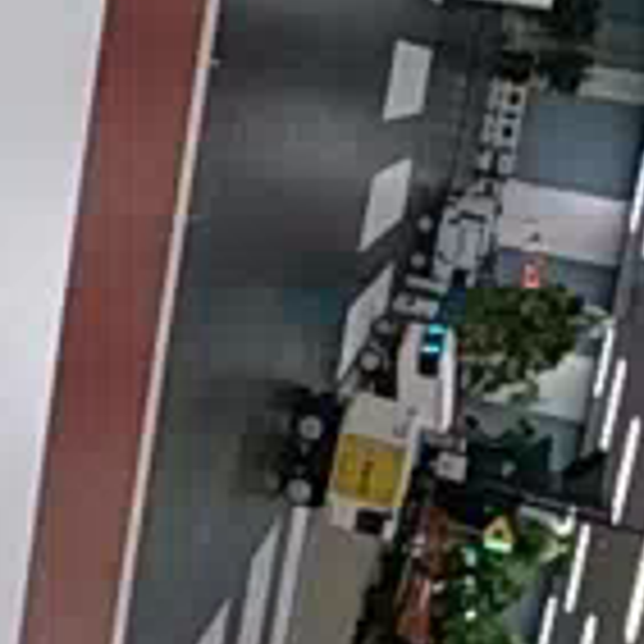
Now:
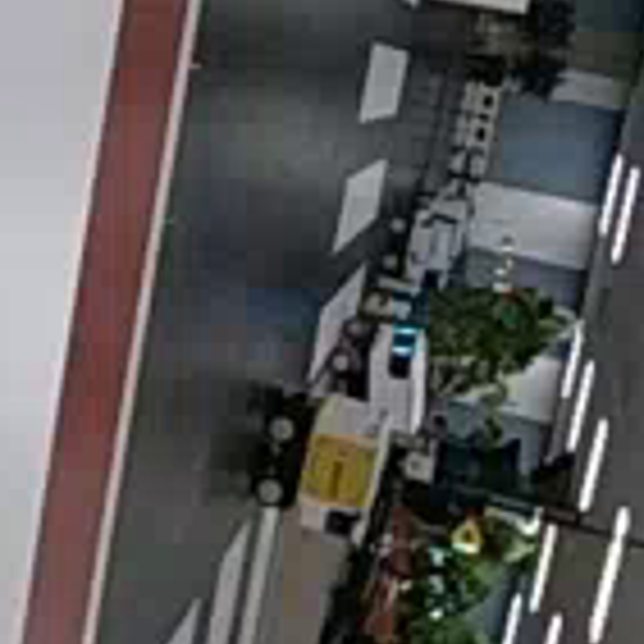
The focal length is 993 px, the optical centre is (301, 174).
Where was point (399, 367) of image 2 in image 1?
[428, 366]
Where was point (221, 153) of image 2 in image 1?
[239, 152]
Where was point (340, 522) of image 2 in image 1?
[370, 522]
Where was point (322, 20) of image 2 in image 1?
[342, 18]
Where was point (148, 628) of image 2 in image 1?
[179, 628]
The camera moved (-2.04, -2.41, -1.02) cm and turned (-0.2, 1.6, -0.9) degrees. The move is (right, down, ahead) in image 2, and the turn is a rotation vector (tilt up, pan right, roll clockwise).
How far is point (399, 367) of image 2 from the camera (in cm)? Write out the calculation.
Same point in image 1: (428, 366)
Lens distortion: small
Corrected for the turn = (428, 366) rotated by (0.2, -1.6, 0.9) degrees = (397, 364)
Parallax in y = 364 − 367 = -3 px, too small to triangulate
Estimated depth ≈ 745.3 cm
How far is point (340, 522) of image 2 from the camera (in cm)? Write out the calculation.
Same point in image 1: (370, 522)
Lens distortion: small
Corrected for the turn = (370, 522) rotated by (0.2, -1.6, 0.9) degrees = (337, 518)
Parallax in y = 518 − 522 = -4 px, too small to triangulate
Estimated depth ≈ 550.0 cm
